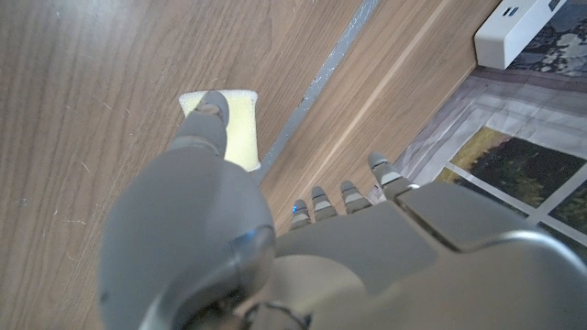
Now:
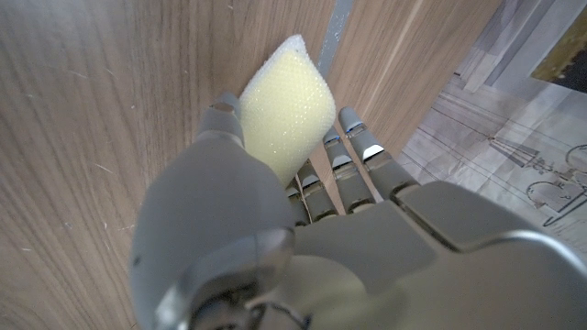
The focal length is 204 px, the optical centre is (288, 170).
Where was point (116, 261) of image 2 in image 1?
[42, 251]
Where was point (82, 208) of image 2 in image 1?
[46, 191]
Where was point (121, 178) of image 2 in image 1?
[93, 178]
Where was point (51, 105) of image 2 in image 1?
[76, 116]
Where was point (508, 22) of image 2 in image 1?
[405, 165]
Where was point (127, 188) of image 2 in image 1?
[94, 188]
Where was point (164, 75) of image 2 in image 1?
[162, 123]
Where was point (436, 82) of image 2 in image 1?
[360, 188]
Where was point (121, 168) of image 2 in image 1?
[98, 171]
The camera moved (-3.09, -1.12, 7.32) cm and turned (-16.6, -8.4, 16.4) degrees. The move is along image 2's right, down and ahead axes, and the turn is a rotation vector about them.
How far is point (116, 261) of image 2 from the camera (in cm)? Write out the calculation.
In image 1: (42, 251)
Lens distortion: small, but non-square pixels can throw off triangulation
Depth: about 22.2 cm
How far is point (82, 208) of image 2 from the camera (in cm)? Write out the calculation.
In image 1: (46, 191)
Lens distortion: small
Corrected for the turn = (46, 191) rotated by (16.6, 8.4, -16.4) degrees = (118, 187)
Parallax in x = 118 - 82 = 36 px
Pixels from centre = 118 - 288 = -170 px
Depth = (focal length * move right - pixels from centre * move ahead) / parallax = (204 * (-3.09) - (-170) * 7.32) / 36 = (-630.36 - (-1244.4)) / 36 = 614.04 / 36 = 17.1 cm
